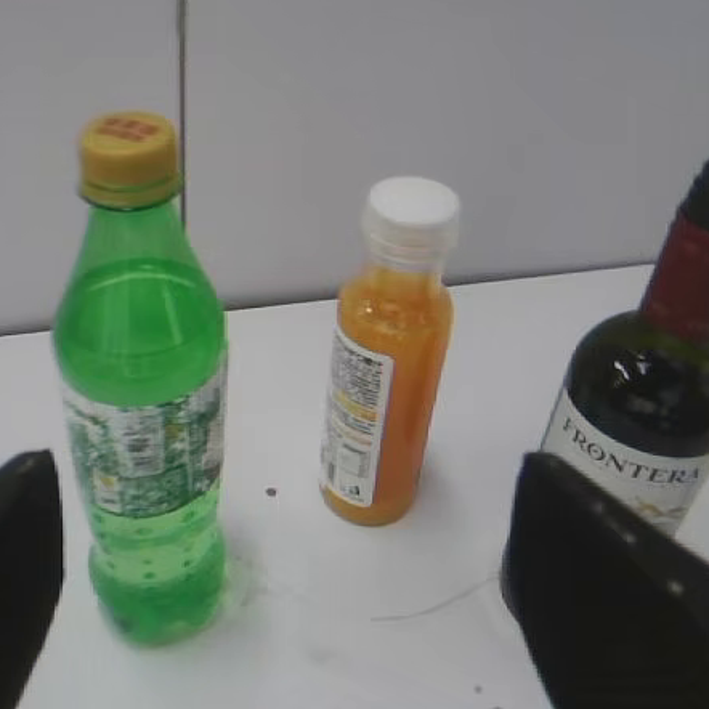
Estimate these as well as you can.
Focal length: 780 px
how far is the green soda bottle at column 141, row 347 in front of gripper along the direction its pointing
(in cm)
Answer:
Roughly 12.2 centimetres.
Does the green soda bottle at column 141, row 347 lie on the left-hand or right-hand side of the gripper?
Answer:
Left.
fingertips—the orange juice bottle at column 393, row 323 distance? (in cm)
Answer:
Roughly 19.8 centimetres.
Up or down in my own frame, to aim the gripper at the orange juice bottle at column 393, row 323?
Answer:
Down.
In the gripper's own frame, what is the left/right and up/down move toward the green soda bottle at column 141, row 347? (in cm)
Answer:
4.4 centimetres to the left; 2.6 centimetres down.
